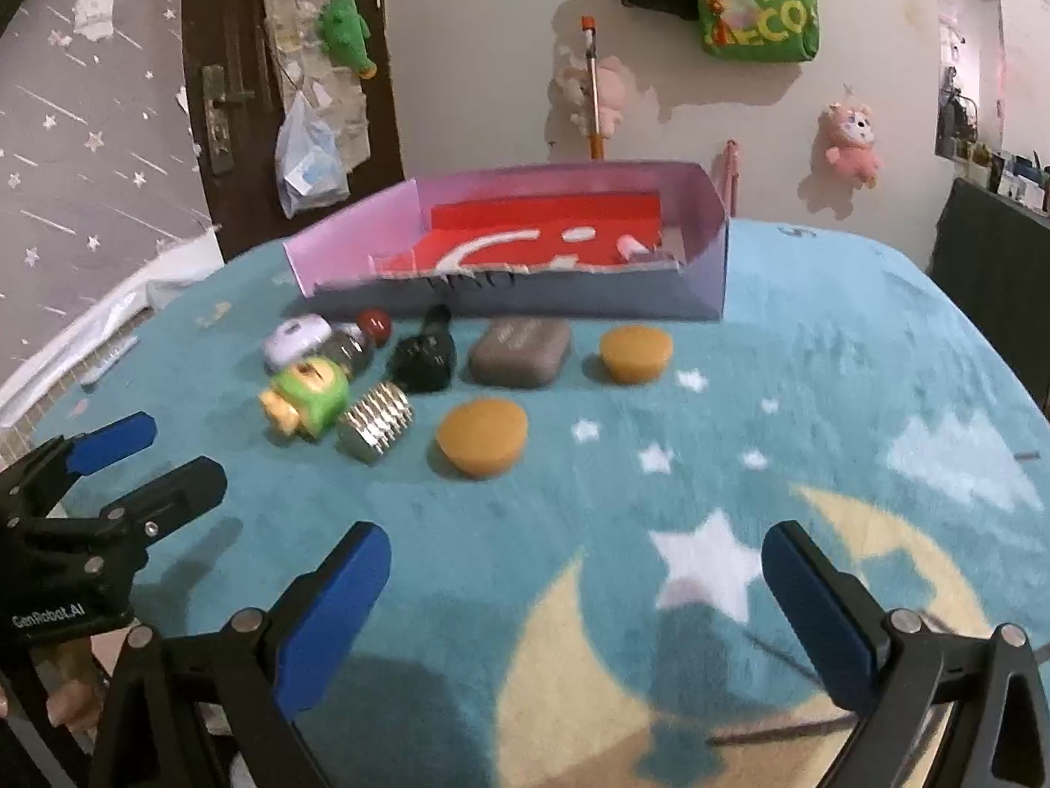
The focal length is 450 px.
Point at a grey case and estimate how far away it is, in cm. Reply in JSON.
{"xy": [520, 353], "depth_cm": 21.5}
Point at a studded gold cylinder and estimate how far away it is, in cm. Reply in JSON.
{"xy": [375, 427], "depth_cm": 18.0}
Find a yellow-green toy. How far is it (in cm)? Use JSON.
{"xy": [305, 397], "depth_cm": 18.6}
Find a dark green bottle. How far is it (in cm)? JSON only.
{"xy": [424, 357], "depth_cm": 21.7}
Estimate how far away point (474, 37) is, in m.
0.961
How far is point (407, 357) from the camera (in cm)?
21.8
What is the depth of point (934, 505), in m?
0.135
